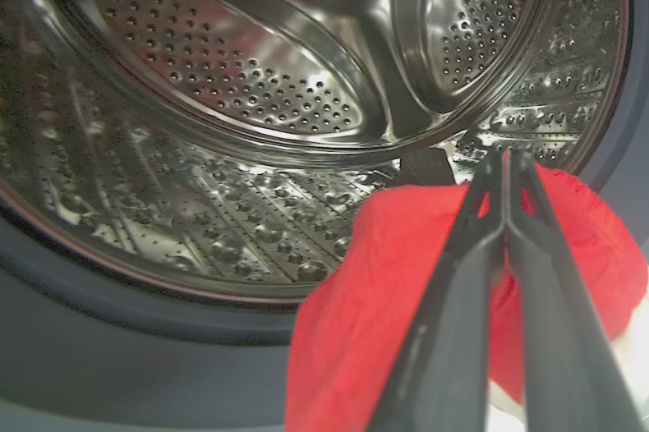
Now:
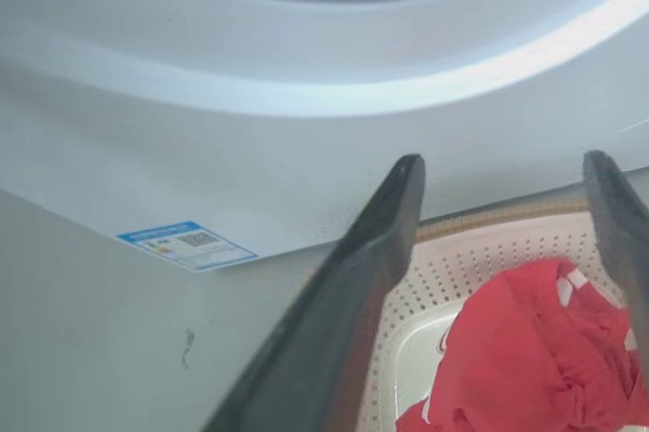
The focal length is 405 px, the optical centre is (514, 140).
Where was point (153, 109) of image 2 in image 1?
out of view
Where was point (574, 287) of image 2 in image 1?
out of view
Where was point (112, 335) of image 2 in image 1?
out of view
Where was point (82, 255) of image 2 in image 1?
out of view
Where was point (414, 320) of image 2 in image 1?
out of view
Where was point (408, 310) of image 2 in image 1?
out of view
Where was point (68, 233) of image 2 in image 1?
out of view
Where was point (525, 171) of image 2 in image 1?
out of view
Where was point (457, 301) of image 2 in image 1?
out of view
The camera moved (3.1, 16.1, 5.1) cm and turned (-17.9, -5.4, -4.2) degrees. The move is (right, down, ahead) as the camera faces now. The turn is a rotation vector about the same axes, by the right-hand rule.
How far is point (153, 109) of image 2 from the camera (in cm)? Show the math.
Same point in image 1: out of view, so can't triangulate
Estimated depth ≈ 23.6 cm
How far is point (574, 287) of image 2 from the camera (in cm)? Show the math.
Same point in image 1: out of view, so can't triangulate
Estimated depth ≈ 40.0 cm
